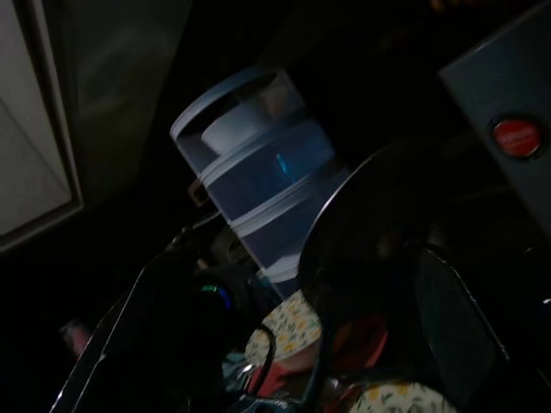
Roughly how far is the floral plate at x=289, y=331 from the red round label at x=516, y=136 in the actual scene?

roughly 30.3 centimeters

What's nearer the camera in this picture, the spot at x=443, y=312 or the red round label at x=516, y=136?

the spot at x=443, y=312

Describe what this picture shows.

A dark, tilted view of a cluttered area, with a clear stacked container in the middle, flower-patterned dishware and something red below it, and dark gripper parts in front.

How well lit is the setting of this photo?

Very dimly lit

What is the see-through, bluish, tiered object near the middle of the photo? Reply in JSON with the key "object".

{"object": "stacked clear container"}

